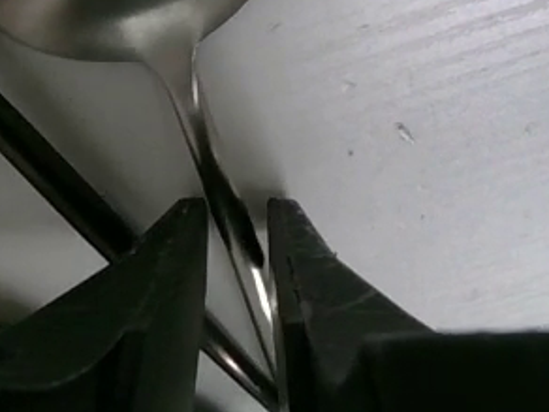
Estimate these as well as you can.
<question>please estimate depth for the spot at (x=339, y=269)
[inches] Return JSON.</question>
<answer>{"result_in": 4.1}</answer>
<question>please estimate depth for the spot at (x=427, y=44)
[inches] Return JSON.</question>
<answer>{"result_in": 5.1}</answer>
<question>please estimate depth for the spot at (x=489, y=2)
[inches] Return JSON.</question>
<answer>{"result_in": 5.0}</answer>
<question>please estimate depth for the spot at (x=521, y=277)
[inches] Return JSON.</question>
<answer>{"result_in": 6.6}</answer>
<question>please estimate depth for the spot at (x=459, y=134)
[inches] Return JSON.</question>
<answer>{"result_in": 5.6}</answer>
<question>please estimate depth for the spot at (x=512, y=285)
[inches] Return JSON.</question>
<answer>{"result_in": 6.6}</answer>
